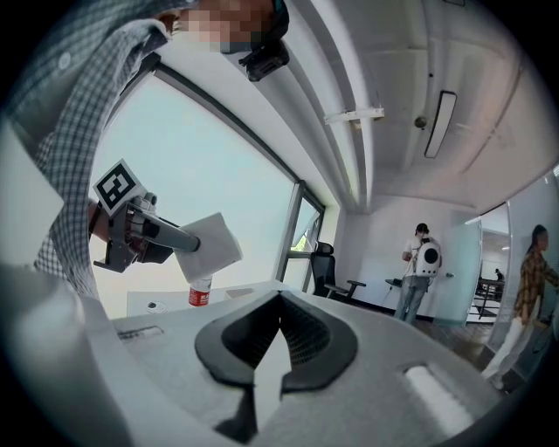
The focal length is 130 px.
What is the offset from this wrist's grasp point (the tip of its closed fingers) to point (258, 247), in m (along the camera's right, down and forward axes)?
(-0.203, 0.170, 1.125)

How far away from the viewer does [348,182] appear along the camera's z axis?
5.912 ft

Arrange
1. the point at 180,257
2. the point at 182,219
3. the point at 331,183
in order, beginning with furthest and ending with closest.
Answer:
the point at 331,183 > the point at 182,219 > the point at 180,257

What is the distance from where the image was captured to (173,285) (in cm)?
66.3

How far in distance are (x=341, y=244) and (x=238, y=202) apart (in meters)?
2.603

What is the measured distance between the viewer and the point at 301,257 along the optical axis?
1857 mm

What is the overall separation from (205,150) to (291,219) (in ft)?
3.500

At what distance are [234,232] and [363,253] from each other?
2704 millimetres

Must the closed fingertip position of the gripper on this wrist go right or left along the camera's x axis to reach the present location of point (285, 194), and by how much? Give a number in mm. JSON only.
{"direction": "right", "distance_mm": 63}

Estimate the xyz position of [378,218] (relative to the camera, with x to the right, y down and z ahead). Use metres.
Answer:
(2.147, -0.119, 2.491)

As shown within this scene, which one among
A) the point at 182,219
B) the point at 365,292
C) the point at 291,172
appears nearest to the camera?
the point at 182,219

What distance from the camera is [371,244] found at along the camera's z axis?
247.2 centimetres

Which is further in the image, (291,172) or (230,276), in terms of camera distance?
(291,172)

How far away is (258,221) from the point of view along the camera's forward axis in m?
1.195

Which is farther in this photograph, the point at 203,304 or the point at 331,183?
the point at 331,183

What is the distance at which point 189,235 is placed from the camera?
0.175 m

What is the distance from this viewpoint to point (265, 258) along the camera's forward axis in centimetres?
134.8

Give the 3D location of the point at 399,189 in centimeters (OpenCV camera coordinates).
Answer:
(267.3, -78.8, 230.9)

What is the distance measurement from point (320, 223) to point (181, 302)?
7.099 ft

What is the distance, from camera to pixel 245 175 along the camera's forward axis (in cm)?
100.6

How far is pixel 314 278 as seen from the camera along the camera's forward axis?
4.755 feet

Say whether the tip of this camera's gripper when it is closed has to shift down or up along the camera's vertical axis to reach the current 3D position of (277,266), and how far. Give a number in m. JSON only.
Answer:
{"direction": "down", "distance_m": 0.431}

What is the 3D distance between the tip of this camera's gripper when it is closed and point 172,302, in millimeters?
459

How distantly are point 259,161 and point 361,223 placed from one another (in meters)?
2.617

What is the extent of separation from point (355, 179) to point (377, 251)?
1806 millimetres

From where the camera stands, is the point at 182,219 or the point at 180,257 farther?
the point at 182,219

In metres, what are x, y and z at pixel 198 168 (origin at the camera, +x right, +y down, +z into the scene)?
(-0.510, -0.346, 0.715)
